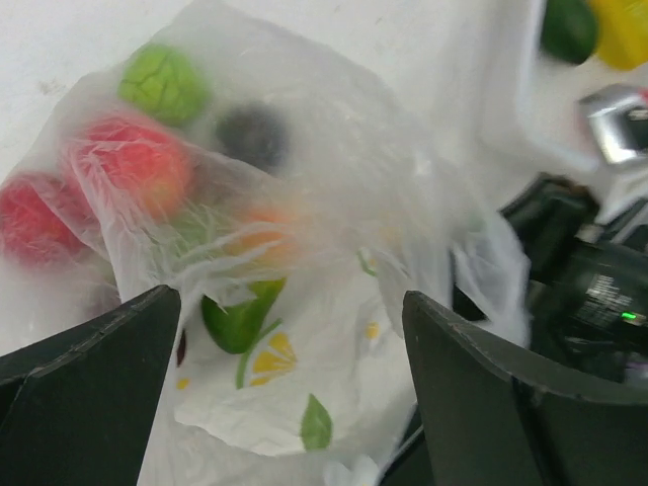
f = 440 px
**Question:** How far away does the spot at pixel (4, 228) sit from the point where this was shot? Tell me briefly.
**Answer:** I'd estimate 28.0 centimetres.

**Question:** Does the gap between the lens and the spot at pixel (276, 103) exceed 60 centimetres? Return a boolean.
**Answer:** False

**Question:** quick q: the spot at pixel (30, 455) under 11 centimetres from the cam? Return a boolean.
**Answer:** True

**Question:** what depth is the spot at pixel (64, 244) at
Tell me briefly.
**Answer:** It's 28.4 centimetres away.

**Question:** Let me check the distance from the spot at pixel (4, 228) to the spot at pixel (30, 455). Tell me briefly.
**Answer:** About 27.1 centimetres apart.

